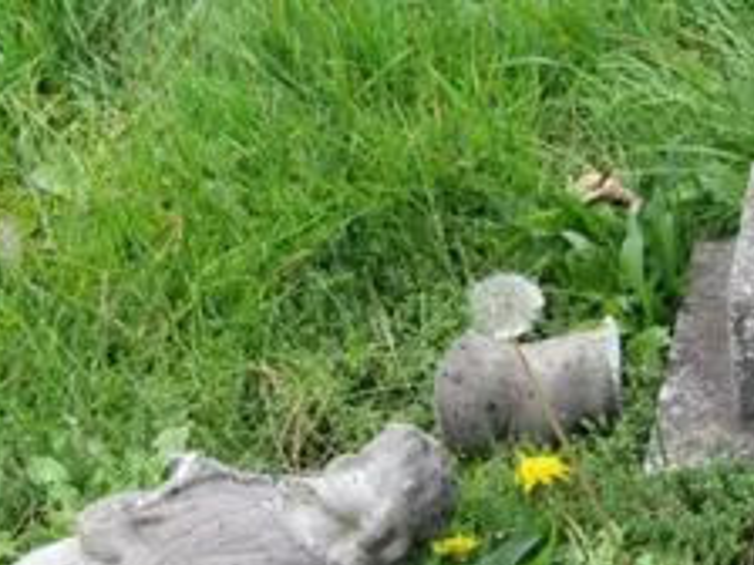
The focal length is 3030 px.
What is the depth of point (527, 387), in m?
4.062
